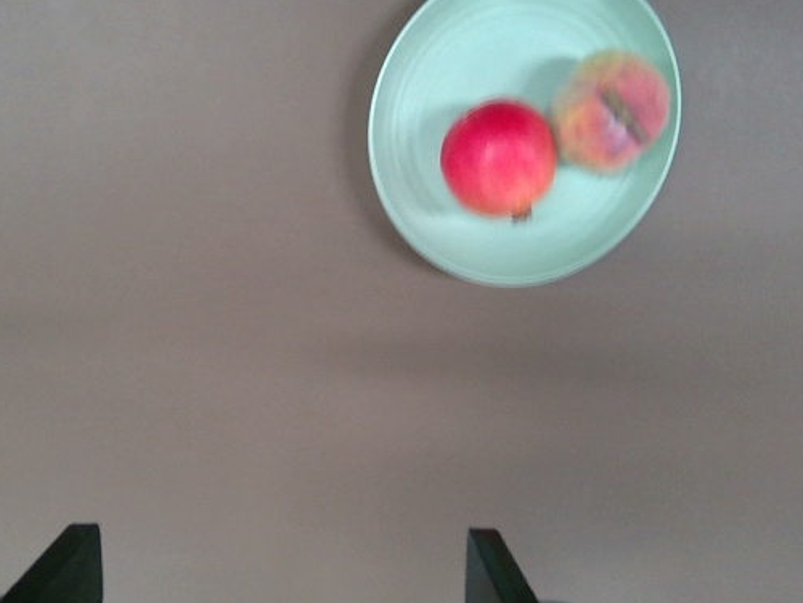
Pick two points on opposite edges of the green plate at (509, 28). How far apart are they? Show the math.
Physical size ~ 22.5 cm
Edges: (370, 119), (680, 119)
Apparent size = 680 - 370 = 310 px
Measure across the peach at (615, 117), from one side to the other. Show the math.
Physical size ~ 7.0 cm
Edges: (569, 82), (651, 144)
Apparent size = sqrt((651 - 569)**2 + (144 - 82)**2) = 103 px
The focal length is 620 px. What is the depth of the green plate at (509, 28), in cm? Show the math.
Distance = focal length * physical size / apparent size = 620 * 22.5 / 310 = 45.0 cm
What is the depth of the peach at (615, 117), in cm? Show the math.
Distance = focal length * physical size / apparent size = 620 * 7.0 / 103 = 42.1 cm
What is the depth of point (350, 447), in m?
0.546
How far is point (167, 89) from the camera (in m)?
0.450
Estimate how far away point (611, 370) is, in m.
0.529
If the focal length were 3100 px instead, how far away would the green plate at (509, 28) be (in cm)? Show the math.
Distance = focal length * physical size / apparent size = 3100 * 22.5 / 310 = 225.0 cm
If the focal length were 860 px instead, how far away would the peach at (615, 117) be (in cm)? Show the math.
Distance = focal length * physical size / apparent size = 860 * 7.0 / 103 = 58.4 cm
